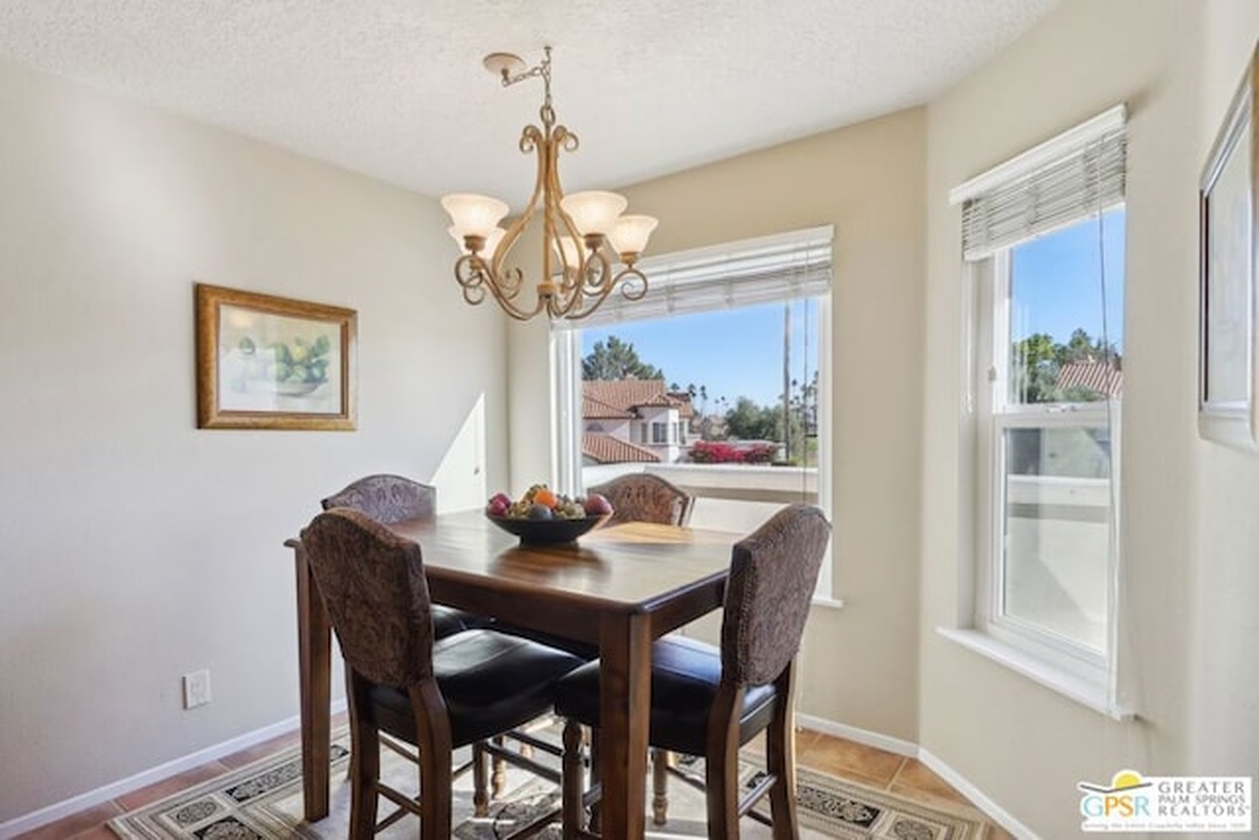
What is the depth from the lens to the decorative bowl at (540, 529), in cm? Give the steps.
Edge pixels: (488, 517), (608, 516)
True size across the line of sight: about 36.4 cm
Size in pixels = sqrt((608 - 488)^2 + (517 - 516)^2) = 120 px
Focal length: about 660 px
Distance from the camera = focal length * true size / size in pixels = 660 * 36.4 / 120 = 200.2 cm
